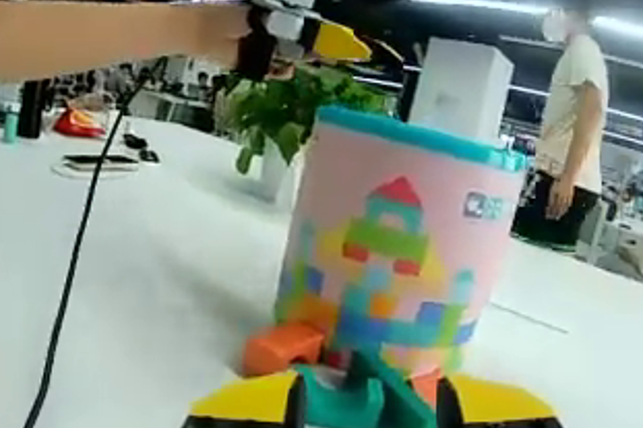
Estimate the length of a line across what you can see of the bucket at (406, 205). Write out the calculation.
Actual span ≈ 17.8 cm
Edge pixels: (293, 224), (498, 274)
Apparent span = √((498 − 293)² + (274 − 224)²) = 211 px
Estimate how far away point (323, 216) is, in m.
0.339
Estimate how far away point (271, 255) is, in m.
0.566
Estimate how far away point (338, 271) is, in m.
0.327
